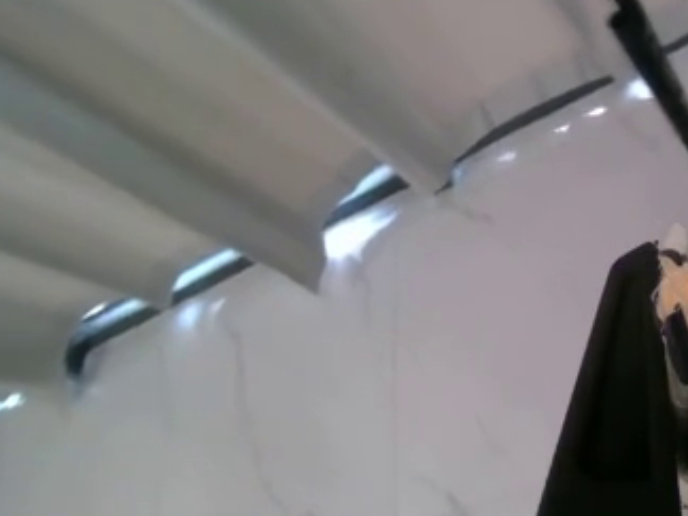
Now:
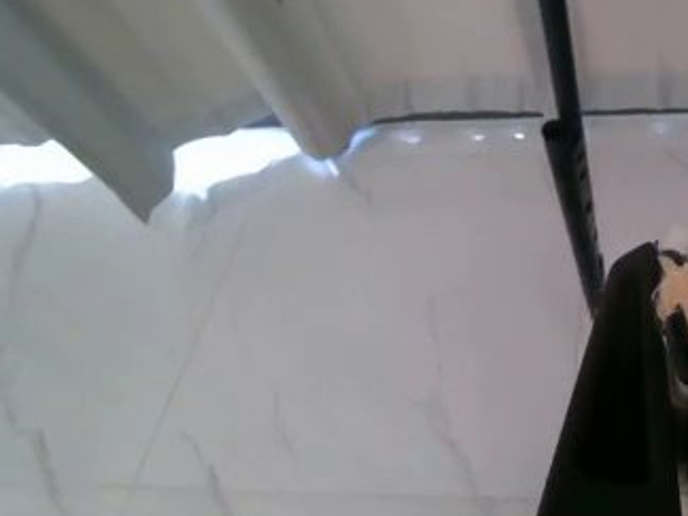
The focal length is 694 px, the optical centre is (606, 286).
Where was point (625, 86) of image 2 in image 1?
[674, 14]
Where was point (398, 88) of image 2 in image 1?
[473, 111]
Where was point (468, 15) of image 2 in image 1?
[507, 15]
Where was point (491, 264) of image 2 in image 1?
[616, 227]
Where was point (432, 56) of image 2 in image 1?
[491, 68]
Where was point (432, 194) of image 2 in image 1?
[539, 190]
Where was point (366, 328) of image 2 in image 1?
[529, 326]
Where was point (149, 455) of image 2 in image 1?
[395, 499]
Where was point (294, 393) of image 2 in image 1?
[491, 404]
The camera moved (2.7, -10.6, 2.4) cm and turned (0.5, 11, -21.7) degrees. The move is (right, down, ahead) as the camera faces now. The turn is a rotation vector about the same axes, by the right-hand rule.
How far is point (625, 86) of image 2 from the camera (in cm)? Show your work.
In image 1: (674, 14)
Lens distortion: small
Corrected for the turn = (674, 14) rotated by (-0.5, -11, 21.7) degrees = (637, 43)
Parallax in y = 43 − 86 = -43 px
Pixels from centre = 43 − 286 = -243 px
Depth = (focal length × move down − pixels from centre × move ahead) ÷ parallax = (694 × (-10.6) − (-243) × 2.4) ÷ (-43) = (-7356.4 − (-583.2)) ÷ (-43) = -6773.2 ÷ (-43) = 157.5 cm
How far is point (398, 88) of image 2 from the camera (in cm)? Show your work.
In image 1: (473, 111)
Lens distortion: small
Corrected for the turn = (473, 111) rotated by (-0.5, -11, 21.7) degrees = (410, 45)
Parallax in y = 45 − 88 = -43 px
Pixels from centre = 45 − 286 = -241 px
Depth = (focal length × move down − pixels from centre × move ahead) ÷ parallax = (694 × (-10.6) − (-241) × 2.4) ÷ (-43) = (-7356.4 − (-578.4)) ÷ (-43) = -6778 ÷ (-43) = 157.6 cm
